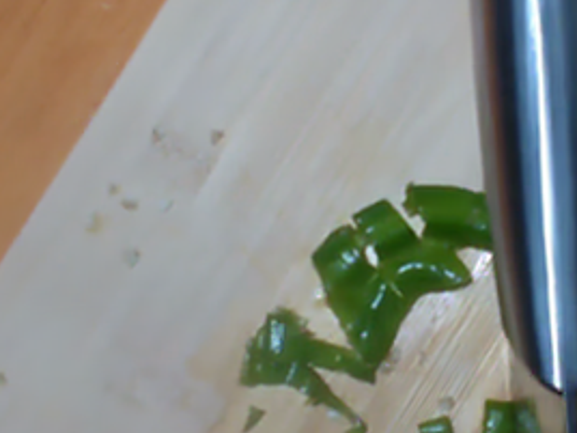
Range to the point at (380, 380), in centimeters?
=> 25.1 centimeters
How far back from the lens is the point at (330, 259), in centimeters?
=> 25.5 centimeters
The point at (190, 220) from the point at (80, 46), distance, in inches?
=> 2.6 inches
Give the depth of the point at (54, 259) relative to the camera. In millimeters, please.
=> 271 millimeters
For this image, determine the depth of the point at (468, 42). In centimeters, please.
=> 25.7 centimeters
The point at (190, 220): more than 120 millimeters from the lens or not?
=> Yes
